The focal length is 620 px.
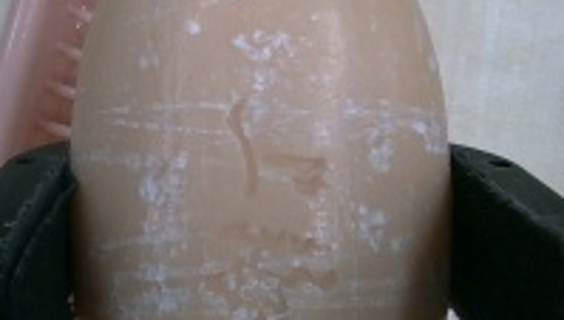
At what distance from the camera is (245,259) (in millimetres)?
76

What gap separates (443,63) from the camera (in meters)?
0.176

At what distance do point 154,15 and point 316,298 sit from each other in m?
0.041

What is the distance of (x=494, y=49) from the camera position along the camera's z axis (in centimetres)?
17.7

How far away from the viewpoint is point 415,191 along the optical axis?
8.4 centimetres

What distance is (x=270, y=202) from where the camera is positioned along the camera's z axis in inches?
3.00

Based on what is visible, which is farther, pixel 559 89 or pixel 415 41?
pixel 559 89

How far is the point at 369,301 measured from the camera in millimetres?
80

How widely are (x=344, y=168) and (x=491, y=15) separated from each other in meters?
0.118

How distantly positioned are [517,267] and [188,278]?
4.1cm

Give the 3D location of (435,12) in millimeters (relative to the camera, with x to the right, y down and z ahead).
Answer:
(42, -41, 176)

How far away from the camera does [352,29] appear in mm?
81

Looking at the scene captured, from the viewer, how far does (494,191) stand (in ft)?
0.279

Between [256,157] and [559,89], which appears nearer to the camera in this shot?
[256,157]

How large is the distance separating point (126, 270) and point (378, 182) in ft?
0.112

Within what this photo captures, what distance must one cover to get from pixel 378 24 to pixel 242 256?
3.5 centimetres

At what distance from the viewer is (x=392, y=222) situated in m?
0.082

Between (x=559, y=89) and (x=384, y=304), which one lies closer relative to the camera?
(x=384, y=304)

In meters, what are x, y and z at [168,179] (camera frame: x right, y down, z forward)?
(-0.014, 0.002, 0.076)

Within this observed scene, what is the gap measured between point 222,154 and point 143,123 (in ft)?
0.036

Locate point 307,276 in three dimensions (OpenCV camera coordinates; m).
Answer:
(0.003, 0.014, 0.077)
